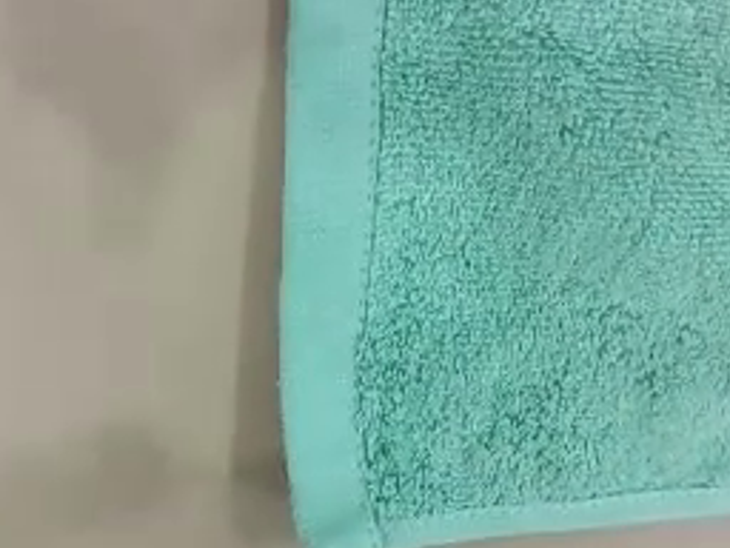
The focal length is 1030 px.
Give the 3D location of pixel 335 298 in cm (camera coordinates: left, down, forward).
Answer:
(0.6, 0.5, 19.9)

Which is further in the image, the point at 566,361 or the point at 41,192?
the point at 566,361

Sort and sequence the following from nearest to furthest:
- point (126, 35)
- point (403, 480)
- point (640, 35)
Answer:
point (126, 35) → point (640, 35) → point (403, 480)

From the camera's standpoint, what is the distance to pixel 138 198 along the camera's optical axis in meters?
0.184

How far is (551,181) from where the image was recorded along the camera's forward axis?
0.658ft

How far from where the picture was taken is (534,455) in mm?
222

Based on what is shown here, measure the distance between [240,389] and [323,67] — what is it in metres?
0.065

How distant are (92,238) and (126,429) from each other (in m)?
0.040

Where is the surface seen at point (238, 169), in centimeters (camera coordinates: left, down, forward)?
(2.3, -1.9, 18.7)

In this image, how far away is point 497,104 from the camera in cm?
19.3

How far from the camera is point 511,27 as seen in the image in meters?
0.188

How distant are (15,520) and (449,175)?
0.112 meters

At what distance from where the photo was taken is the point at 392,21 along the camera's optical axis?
7.21 inches

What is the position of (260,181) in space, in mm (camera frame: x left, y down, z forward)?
(19, -17, 189)

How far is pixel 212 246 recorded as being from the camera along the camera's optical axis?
191mm

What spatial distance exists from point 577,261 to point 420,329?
3.5 centimetres

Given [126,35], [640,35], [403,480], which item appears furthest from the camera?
[403,480]

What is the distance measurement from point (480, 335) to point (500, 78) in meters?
0.052

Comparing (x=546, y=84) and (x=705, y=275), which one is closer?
(x=546, y=84)

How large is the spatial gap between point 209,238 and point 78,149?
0.029 m

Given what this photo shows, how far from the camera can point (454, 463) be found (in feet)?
0.714

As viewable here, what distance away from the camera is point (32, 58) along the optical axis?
0.171 meters
